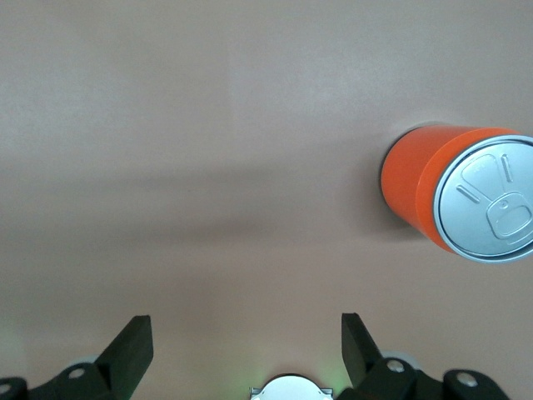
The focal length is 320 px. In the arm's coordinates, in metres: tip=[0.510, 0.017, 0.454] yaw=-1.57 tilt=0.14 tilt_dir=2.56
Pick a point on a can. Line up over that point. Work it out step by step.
Can: at (458, 182)
Going straight down, the gripper lands at: (278, 177)
Error right in the image: about 0.229 m
Error up in the image: about 0.026 m
Image right, in the arm's axes = (cos(yaw), sin(yaw)) = (cos(-1.57), sin(-1.57)) = (0.001, -1.000)
Image up, in the arm's axes = (-sin(yaw), cos(yaw)) = (1.000, 0.001)
Move = error right * image right + error up * image up = 0.229 * (0.001, -1.000) + 0.026 * (1.000, 0.001) = (0.026, -0.229) m
Target = tip + move = (0.510, 0.017) + (0.026, -0.229) = (0.536, -0.212) m
Length of the move = sqrt(0.026^2 + (-0.229)^2) = 0.230 m
Already lined up (within 0.02 m)? 0.230 >= 0.02, so no
